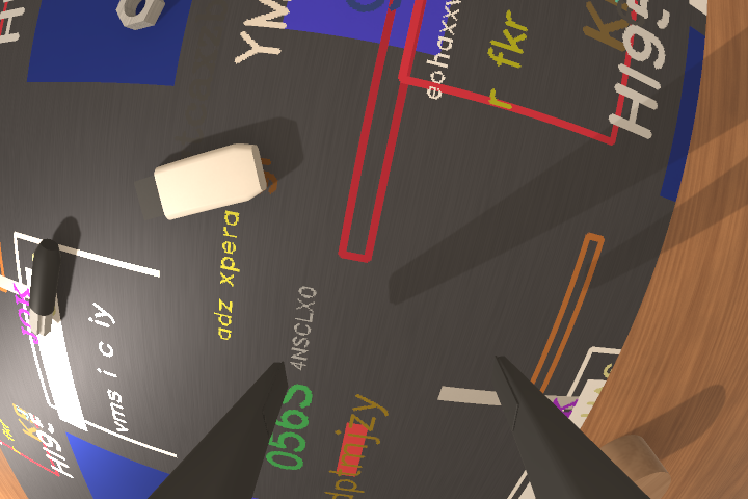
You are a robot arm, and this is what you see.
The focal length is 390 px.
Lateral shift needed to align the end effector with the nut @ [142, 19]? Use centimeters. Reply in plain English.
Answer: Seen from the wrist camera, the nut @ [142, 19] is offset from the fingertips by 8.9 centimeters to the left.
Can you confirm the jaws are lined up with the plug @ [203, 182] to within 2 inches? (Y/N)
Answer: N
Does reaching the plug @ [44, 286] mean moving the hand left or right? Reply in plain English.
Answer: The plug @ [44, 286] is positioned to the gripper's left.
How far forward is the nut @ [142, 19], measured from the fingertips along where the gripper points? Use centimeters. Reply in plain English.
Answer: The fingertips would draw even with the nut @ [142, 19] after a forward move of 1.3 centimeters.
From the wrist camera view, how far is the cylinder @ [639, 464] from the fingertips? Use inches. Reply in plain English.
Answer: Distance from the claw tips to the cylinder @ [639, 464] is estimated at 6.2 inches.
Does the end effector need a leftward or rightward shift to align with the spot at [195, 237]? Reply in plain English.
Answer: The lateral correction needed for the spot at [195, 237] is to the left.
